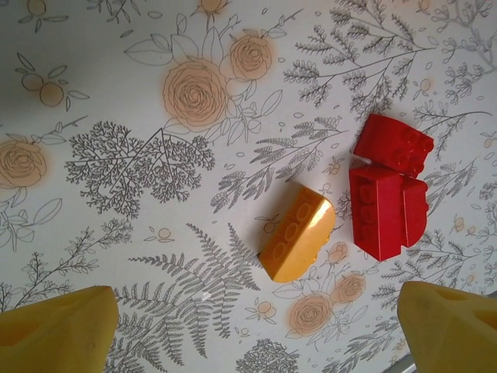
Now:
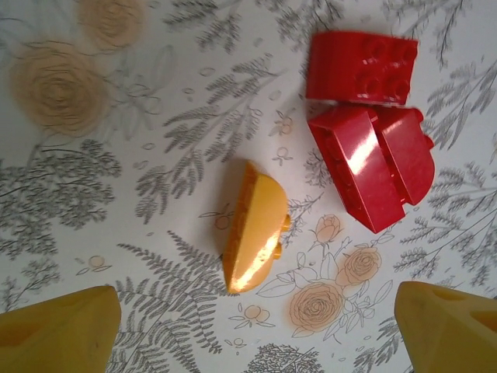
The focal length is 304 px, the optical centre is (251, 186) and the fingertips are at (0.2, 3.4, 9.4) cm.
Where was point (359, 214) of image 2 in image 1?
[368, 245]
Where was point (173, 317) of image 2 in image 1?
[203, 297]
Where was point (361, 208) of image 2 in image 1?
[373, 241]
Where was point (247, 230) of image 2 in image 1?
[302, 236]
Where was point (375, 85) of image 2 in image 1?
[404, 159]
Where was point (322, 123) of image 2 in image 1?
[366, 174]
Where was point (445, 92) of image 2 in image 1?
[435, 177]
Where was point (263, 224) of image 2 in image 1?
[314, 235]
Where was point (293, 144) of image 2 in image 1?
[335, 183]
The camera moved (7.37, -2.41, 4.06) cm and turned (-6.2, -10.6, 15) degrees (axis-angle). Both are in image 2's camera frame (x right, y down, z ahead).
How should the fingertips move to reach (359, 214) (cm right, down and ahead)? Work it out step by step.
In image 1: (368, 245)
Lens distortion: small
Without the rotation = (368, 245) rotated by (6.2, 10.6, -15) degrees = (445, 173)
Parallax in x = 445 - 359 = 86 px
Pixels from centre = 445 - 251 = 194 px
Depth = (focal length × move right - pixels from centre × move ahead) / parallax = (304 × 7.37 - 194 × 4.06) / 86 = (2240.48 - 787.64) / 86 = 1452.84 / 86 = 16.9 cm
Right of the camera = (x - centre x) × depth / focal length = (359 - 251) × 16.9 / 304 = 6.0 cm
Down from the camera = (y - centre y) × depth / focal length = (214 - 186) × 16.9 / 304 = 1.6 cm
Offset = (right, down, depth) - fingertips = (6.0, 1.6, 16.9) - (0.2, 3.4, 9.4) = (5.8, -1.8, 7.5) cm
Between the fingers? no
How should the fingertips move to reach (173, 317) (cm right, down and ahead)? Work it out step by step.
In image 1: (203, 297)
Lens distortion: small
Without the rotation = (203, 297) rotated by (6.2, 10.6, -15) degrees = (285, 262)
Parallax in x = 285 - 173 = 112 px
Pixels from centre = 285 - 251 = 34 px
Depth = (focal length × move right - pixels from centre × move ahead) / parallax = (304 × 7.37 - 34 × 4.06) / 112 = (2240.48 - 138.04) / 112 = 2102.44 / 112 = 18.8 cm
Right of the camera = (x - centre x) × depth / focal length = (173 - 251) × 18.8 / 304 = -4.8 cm
Down from the camera = (y - centre y) × depth / focal length = (317 - 186) × 18.8 / 304 = 8.1 cm
Offset = (right, down, depth) - fingertips = (-4.8, 8.1, 18.8) - (0.2, 3.4, 9.4) = (-5.0, 4.7, 9.4) cm
Between the fingers? no
